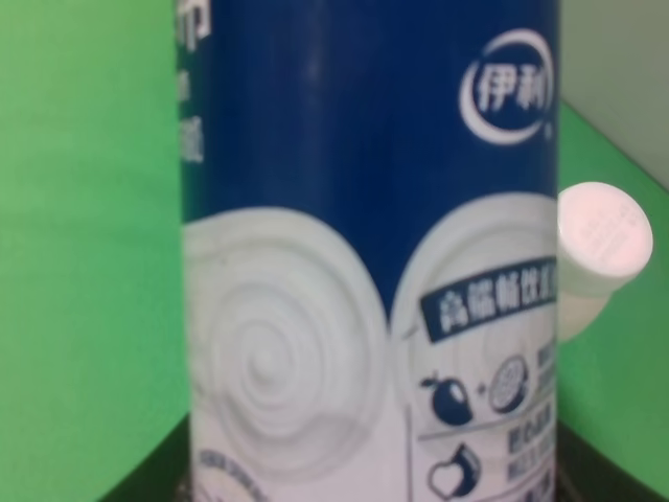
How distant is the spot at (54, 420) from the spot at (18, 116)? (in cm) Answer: about 17.6 centimetres
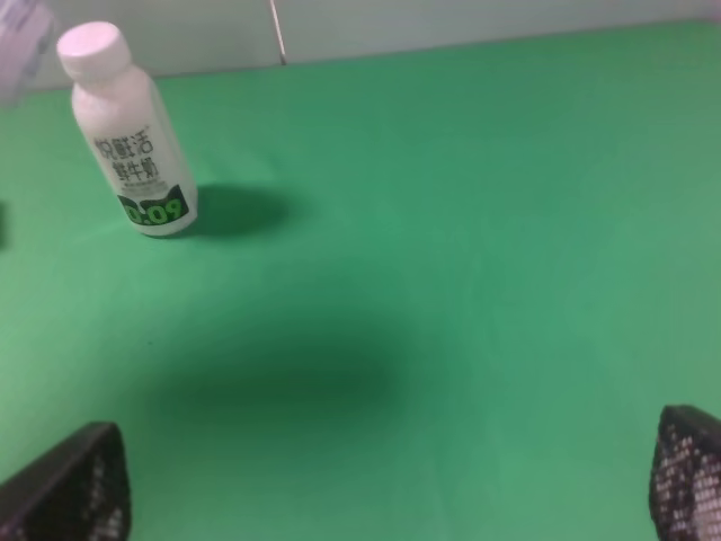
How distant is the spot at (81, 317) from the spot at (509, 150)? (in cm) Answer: about 34.4 centimetres
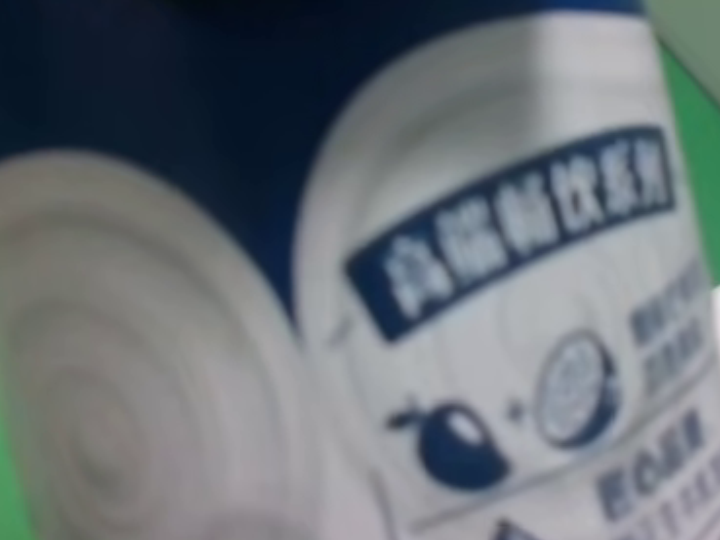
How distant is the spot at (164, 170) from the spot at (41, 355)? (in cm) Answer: about 1.5 centimetres
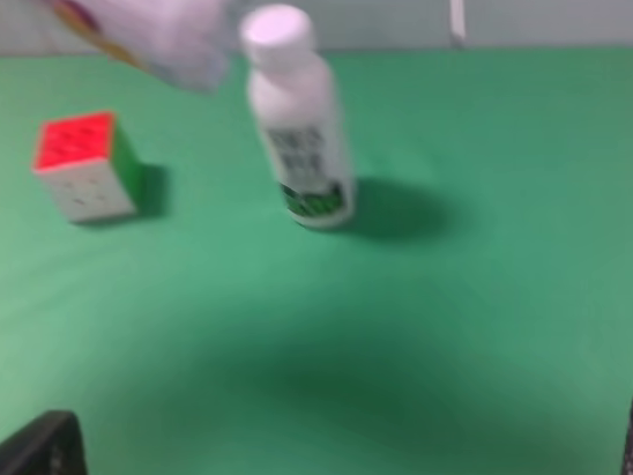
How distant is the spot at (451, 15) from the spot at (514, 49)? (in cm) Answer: about 6.8 centimetres
